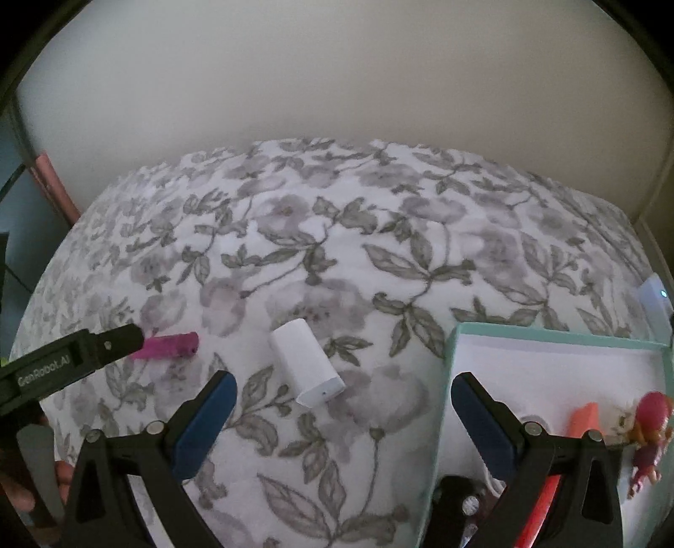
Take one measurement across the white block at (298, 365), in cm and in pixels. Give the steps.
True size ≈ 2.5 cm
Edges: (284, 375), (323, 351)
Apparent size = √((323 − 284)² + (375 − 351)²) = 46 px
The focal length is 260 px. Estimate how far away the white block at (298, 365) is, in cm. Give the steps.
Distance = focal length × true size / apparent size = 260 × 2.5 / 46 = 14.1 cm
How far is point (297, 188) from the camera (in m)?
0.282
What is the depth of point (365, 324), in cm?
18.5
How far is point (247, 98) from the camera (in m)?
0.340
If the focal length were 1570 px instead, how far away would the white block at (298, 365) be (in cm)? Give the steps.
Distance = focal length × true size / apparent size = 1570 × 2.5 / 46 = 85.3 cm
